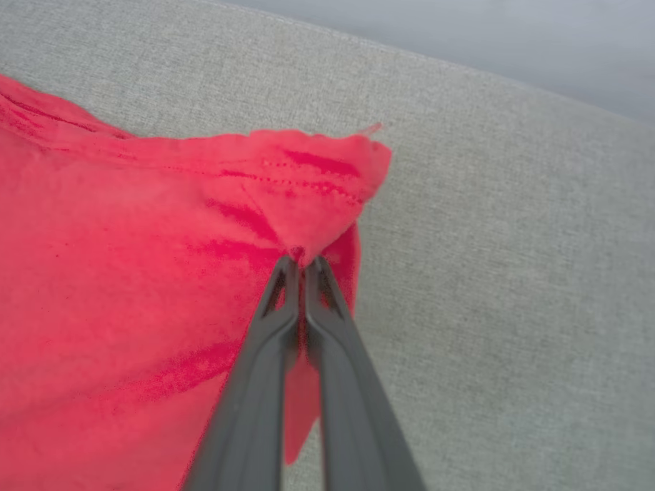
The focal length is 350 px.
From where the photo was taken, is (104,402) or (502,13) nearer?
(104,402)

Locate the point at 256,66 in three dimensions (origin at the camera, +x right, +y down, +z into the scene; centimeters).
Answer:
(-4.2, -10.6, 20.0)

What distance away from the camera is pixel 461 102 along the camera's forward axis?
0.212 metres

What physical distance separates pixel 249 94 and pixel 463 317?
0.550 feet

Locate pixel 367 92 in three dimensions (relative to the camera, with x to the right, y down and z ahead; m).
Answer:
(0.023, -0.090, 0.205)

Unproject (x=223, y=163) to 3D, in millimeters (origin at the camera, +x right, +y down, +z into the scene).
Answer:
(-52, -41, 171)

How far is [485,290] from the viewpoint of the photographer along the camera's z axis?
0.609ft

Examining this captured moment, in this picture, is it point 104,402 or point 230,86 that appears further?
point 230,86

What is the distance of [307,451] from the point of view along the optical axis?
0.522ft

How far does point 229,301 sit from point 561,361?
0.170m

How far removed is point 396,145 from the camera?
0.650ft

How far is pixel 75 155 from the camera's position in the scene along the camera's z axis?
0.564ft

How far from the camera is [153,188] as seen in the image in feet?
0.545

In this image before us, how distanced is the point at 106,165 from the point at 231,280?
0.299 ft

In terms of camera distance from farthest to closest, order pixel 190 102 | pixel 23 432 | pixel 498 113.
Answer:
pixel 498 113, pixel 190 102, pixel 23 432

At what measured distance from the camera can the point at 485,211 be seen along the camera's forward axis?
0.195 m

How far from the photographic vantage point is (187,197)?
0.542ft

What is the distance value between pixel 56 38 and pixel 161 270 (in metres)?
0.162

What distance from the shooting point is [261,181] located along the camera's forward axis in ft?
0.540

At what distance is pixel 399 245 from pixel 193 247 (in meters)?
0.104

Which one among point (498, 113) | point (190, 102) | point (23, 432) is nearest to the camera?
point (23, 432)

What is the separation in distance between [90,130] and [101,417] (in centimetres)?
14.9
